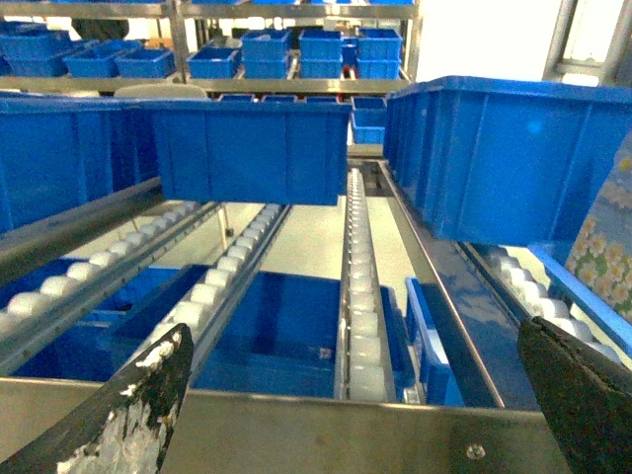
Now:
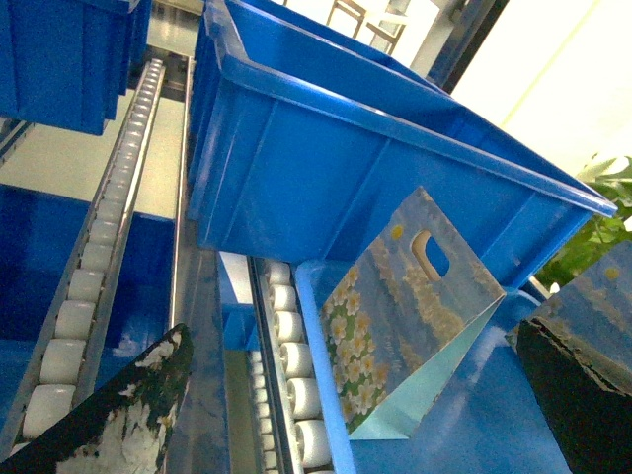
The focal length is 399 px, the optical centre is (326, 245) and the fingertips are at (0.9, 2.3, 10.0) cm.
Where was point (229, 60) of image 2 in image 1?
[448, 77]
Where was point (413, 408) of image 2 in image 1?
out of view
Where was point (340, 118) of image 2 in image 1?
[543, 95]
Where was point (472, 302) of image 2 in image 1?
out of view
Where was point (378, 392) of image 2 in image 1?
out of view
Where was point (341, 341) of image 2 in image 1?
[595, 281]
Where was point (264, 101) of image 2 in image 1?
[476, 100]
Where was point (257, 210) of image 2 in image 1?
[483, 194]
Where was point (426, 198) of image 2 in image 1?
out of view
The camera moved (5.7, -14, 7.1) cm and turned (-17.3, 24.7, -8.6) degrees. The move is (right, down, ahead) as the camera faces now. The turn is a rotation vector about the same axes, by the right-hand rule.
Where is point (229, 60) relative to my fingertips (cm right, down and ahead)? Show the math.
Same point in image 1: (448, 77)
Lens distortion: small
With the camera's turn undone = (448, 77) rotated by (17.3, -24.7, 8.6) degrees = (314, -65)
Parallax in y = -65 - 60 = -125 px
Pixels from centre = -65 - 245 = -310 px
Depth = (focal length * move down - pixels from centre * move ahead) / parallax = (399 * (-14) - (-310) * 7.1) / (-125) = (-5586 - (-2201)) / (-125) = -3385 / (-125) = 27.1 cm
Right of the camera ≈ -6.7 cm
Down from the camera ≈ -12.7 cm
Offset = (right, down, depth) - fingertips = (-6.7, -12.7, 27.1) - (0.9, 2.3, 10.0) = (-7.6, -15.0, 17.1) cm
Would the fingertips close on that exact spot? no
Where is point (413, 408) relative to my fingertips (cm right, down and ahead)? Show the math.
Same point in image 1: out of view, so can't triangulate
Depth by eye ≈ 27.8 cm
Right of the camera = (x - centre x) * depth / focal length = (413 - 326) * 27.8 / 399 = 6.1 cm
Down from the camera = (y - centre y) * depth / focal length = (408 - 245) * 27.8 / 399 = 11.4 cm
Offset = (right, down, depth) - fingertips = (6.1, 11.4, 27.8) - (0.9, 2.3, 10.0) = (5.2, 9.1, 17.8) cm
Would the fingertips close on that exact spot? no
